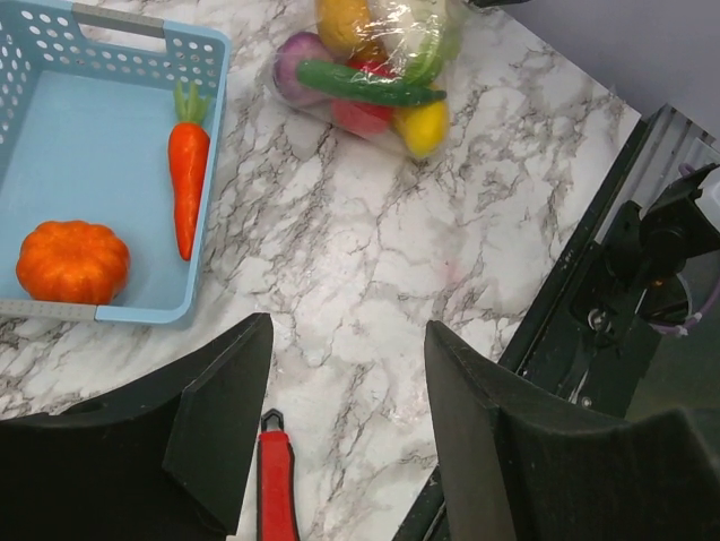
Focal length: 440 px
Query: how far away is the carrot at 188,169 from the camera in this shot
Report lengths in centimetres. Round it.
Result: 43 centimetres
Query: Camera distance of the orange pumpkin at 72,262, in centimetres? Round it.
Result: 35 centimetres
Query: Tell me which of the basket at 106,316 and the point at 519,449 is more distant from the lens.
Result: the basket at 106,316
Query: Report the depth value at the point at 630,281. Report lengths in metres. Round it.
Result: 0.52 metres
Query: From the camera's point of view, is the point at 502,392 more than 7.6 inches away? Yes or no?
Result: no
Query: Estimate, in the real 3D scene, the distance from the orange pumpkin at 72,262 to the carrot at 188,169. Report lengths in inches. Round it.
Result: 5 inches
